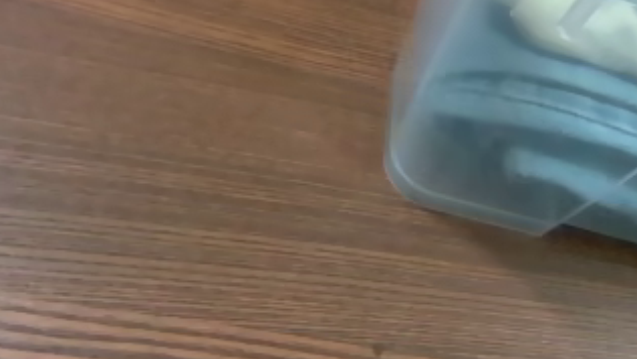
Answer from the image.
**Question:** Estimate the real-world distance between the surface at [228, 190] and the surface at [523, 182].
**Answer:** roughly 4.3 in

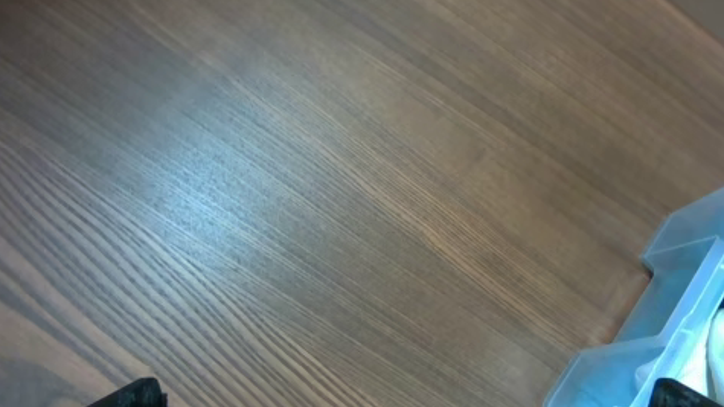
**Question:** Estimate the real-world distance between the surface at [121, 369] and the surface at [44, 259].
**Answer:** roughly 3.7 in

